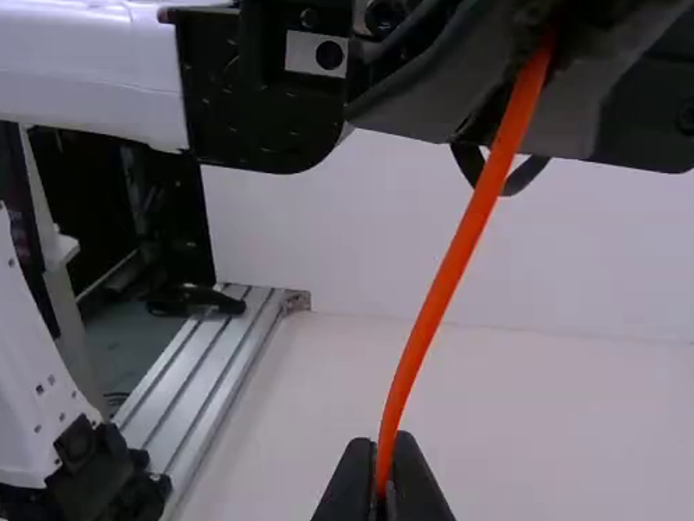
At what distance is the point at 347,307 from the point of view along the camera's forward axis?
0.890 m

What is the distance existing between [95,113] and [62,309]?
1048 millimetres

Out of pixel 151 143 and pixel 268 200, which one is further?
pixel 268 200

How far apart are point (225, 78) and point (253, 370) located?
0.612m

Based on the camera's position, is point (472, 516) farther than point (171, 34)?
Yes

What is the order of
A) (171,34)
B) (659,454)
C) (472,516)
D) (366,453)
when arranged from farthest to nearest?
1. (659,454)
2. (472,516)
3. (171,34)
4. (366,453)

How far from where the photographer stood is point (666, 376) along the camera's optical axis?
29.42 inches

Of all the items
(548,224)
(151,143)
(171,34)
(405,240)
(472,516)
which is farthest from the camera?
(405,240)

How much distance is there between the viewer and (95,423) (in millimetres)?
433

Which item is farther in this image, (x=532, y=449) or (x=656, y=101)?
(x=532, y=449)

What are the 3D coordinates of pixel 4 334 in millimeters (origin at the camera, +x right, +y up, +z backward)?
(-216, -47, -356)

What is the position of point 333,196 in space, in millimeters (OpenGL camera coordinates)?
(-20, 93, -801)

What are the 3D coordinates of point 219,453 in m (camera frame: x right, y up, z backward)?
(-0.149, -0.226, -0.649)

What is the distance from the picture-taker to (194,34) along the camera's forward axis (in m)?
0.196

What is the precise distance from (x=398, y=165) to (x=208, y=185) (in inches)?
11.30

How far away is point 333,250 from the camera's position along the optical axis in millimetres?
845

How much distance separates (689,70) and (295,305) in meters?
0.814

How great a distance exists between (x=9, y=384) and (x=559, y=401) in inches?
24.33

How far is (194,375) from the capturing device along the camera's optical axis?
0.719m

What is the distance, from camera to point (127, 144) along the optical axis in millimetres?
2060

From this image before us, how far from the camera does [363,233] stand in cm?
82.0

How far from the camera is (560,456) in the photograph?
0.631 meters

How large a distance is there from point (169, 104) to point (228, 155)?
0.029 m
